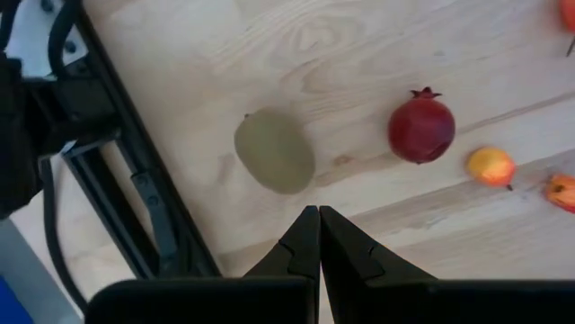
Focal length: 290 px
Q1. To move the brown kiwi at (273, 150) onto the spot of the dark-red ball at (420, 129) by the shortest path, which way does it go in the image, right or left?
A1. right

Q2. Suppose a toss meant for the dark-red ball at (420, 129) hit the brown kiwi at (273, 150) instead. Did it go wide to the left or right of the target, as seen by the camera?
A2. left

